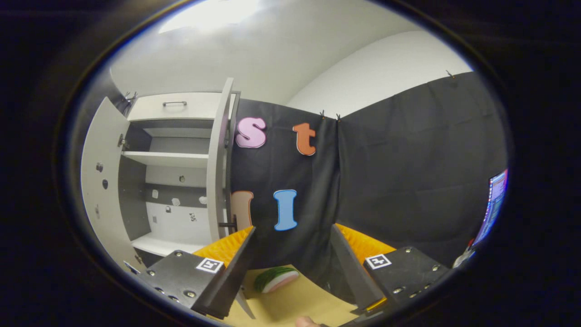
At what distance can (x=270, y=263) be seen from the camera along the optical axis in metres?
0.822

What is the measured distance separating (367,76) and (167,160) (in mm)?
1531

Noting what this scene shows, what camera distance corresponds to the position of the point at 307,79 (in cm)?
159.5

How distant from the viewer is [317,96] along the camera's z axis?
1490 mm

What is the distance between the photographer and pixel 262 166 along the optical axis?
87.2 cm

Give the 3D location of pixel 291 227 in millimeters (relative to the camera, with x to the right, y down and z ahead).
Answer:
(5, 478, 914)

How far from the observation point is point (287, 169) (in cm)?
93.5

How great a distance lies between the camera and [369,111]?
2.741 ft

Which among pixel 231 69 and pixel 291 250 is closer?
pixel 291 250

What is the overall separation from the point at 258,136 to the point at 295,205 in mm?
560

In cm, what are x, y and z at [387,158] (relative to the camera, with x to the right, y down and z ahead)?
(57.8, -5.3, 72.3)

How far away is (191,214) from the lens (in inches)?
22.99

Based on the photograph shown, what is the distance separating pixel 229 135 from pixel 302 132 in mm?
625

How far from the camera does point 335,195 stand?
1.031 meters

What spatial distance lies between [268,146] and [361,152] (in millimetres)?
624

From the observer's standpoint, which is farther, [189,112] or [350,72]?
[350,72]

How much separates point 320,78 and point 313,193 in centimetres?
156.3

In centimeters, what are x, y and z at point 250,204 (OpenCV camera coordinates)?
(-24.0, 26.1, 82.4)

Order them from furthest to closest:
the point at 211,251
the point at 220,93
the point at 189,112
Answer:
the point at 220,93 > the point at 189,112 > the point at 211,251

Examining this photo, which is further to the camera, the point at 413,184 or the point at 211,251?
the point at 413,184

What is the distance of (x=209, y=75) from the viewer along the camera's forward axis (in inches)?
50.17

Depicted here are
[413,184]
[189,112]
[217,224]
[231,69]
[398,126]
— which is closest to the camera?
[217,224]

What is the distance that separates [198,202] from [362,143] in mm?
1082
